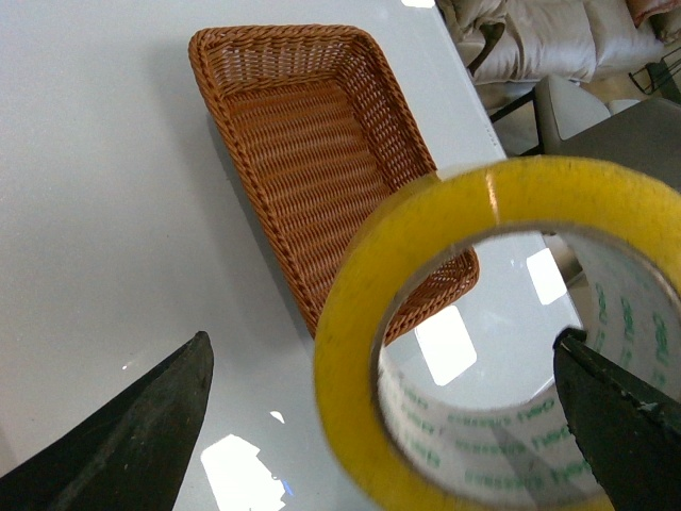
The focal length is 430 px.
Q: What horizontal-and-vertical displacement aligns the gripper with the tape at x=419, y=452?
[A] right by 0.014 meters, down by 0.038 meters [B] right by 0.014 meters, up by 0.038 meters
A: [A]
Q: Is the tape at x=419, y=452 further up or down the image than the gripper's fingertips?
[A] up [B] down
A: [B]
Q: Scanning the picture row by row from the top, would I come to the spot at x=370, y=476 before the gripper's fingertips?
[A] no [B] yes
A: [A]
